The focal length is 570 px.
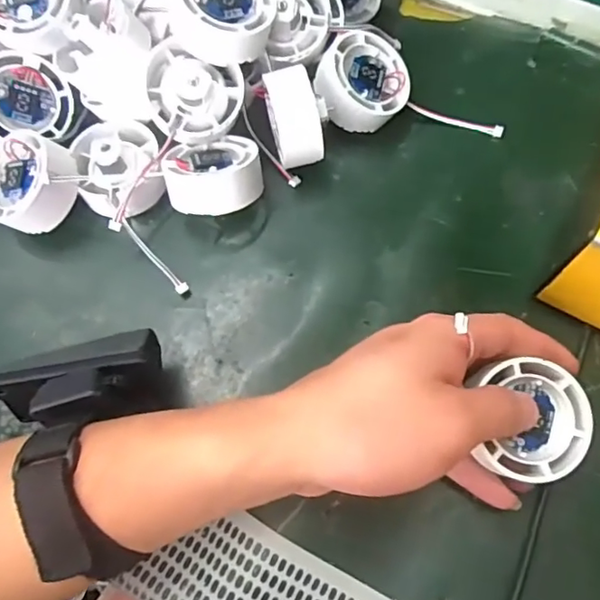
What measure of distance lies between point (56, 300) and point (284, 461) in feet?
0.635

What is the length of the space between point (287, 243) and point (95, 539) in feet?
0.608

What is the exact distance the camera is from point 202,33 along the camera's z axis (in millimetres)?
293

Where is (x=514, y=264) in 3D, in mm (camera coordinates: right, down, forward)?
(121, -20, 320)

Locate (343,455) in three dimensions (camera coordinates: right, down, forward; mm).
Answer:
(16, 56, 204)

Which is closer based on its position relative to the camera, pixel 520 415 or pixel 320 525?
pixel 520 415

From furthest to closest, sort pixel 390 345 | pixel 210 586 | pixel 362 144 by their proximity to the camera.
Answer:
pixel 362 144
pixel 210 586
pixel 390 345

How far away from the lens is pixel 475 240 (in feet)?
1.064

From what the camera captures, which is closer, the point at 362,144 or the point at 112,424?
the point at 112,424

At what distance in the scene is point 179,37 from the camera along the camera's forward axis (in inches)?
11.61

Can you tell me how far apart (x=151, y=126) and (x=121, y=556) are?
235 millimetres

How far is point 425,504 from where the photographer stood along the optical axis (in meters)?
0.276

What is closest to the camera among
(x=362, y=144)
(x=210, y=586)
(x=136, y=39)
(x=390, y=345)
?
(x=390, y=345)

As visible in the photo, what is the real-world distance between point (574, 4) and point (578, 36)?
1.07 inches

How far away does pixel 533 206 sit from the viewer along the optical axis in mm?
336

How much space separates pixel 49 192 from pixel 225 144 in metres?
0.102

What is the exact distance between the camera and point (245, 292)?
0.325 metres

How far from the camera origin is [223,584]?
262mm

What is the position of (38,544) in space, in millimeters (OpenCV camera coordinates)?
(-99, 92, 214)

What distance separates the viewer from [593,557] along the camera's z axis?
0.267 m

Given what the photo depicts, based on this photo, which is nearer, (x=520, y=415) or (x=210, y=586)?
(x=520, y=415)

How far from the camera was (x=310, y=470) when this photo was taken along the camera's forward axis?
0.208m

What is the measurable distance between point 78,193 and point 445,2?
28.0cm
